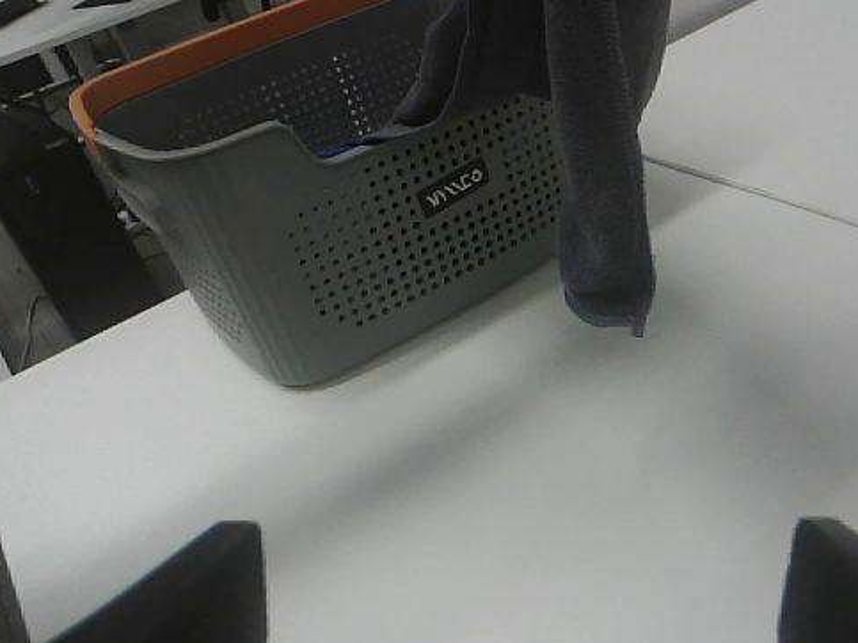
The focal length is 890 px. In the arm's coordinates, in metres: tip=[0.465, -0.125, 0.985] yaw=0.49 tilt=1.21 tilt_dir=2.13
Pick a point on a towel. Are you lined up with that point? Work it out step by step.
Towel: pixel (603, 118)
Where the gripper would land if lowered vertically: below the picture
Gap right in the picture ≈ 0.024 m
Gap up in the picture ≈ 0.241 m
Picture right, in the arm's axes = (cos(yaw), sin(yaw)) = (cos(0.49), sin(0.49)) = (0.882, 0.471)
Picture up, in the arm's axes = (-sin(yaw), cos(yaw)) = (-0.471, 0.882)
Move = gap right * picture right + gap up * picture up = 0.024 * (0.882, 0.471) + 0.241 * (-0.471, 0.882) = (-0.092, 0.224) m
Target = tip + move = (0.465, -0.125) + (-0.092, 0.224) = (0.373, 0.099) m
Length of the move = sqrt((-0.092)^2 + 0.224^2) = 0.242 m
Lined up (within 0.02 m)? 0.242 >= 0.02, so no
